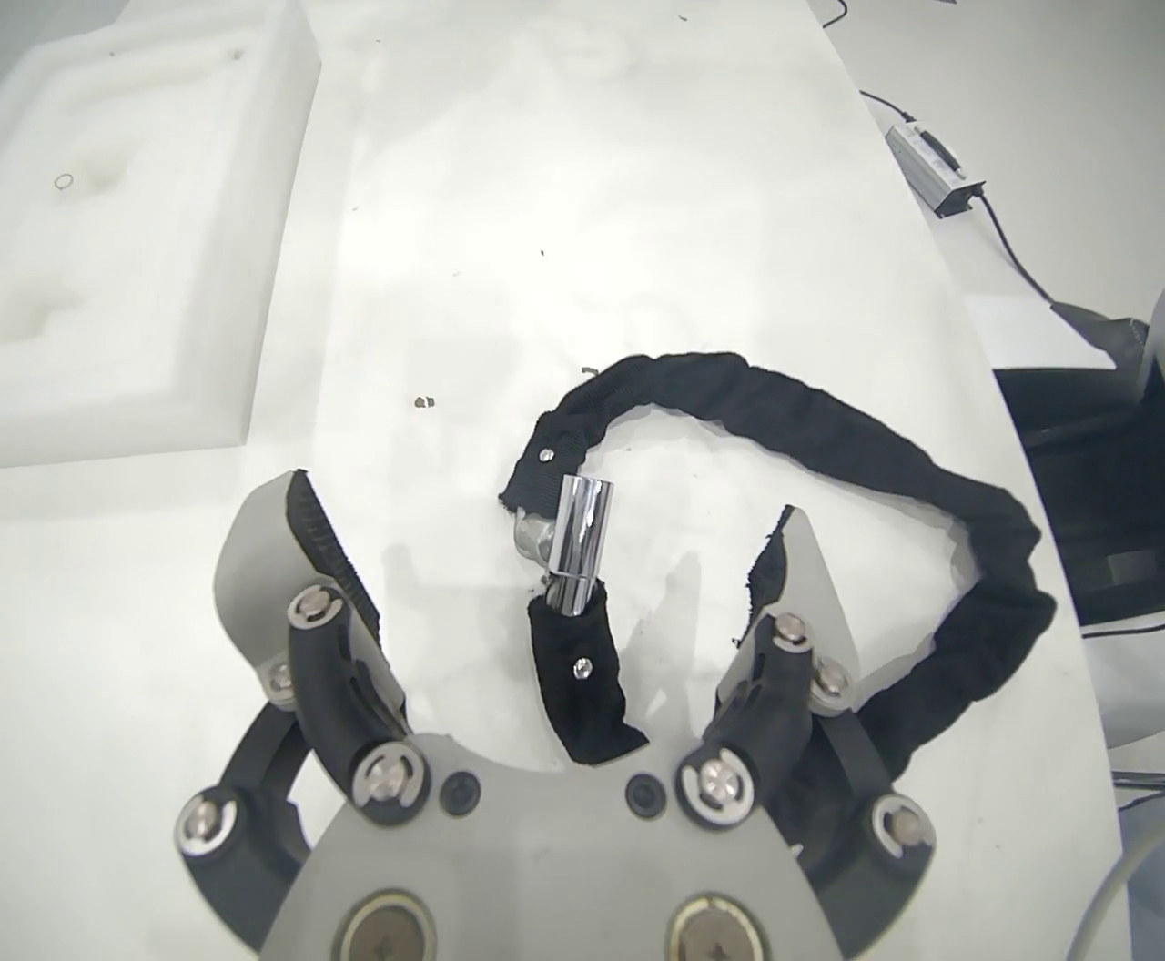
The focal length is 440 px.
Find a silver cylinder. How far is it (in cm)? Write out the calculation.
Pixel: (584, 499)
Endpoints: (564, 614), (589, 477)
Span in pixels = √((589 - 564)² + (614 - 477)²) = 139 px
Actual span ≈ 4.7 cm
Depth = focal length × actual span / span in pixels = 440 × 4.7 / 139 = 14.9 cm
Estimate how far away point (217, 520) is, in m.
0.182
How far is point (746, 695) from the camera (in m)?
0.076
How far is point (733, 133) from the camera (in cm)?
26.3
